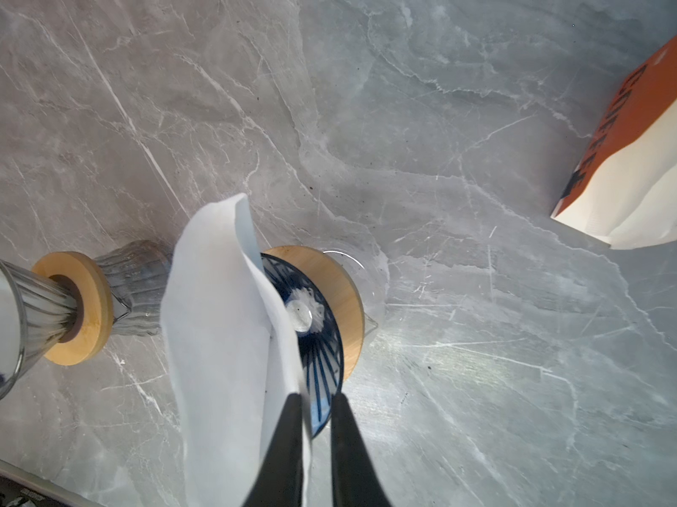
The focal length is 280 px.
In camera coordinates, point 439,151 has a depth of 28.6 centimeters.
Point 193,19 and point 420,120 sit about 30.2 centimeters from each other.
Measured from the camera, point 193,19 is 33.2 centimeters away.
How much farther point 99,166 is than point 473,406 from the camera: 7.8 centimeters.
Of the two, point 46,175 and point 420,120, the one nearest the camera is point 420,120.
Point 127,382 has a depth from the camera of 37.1 centimeters.
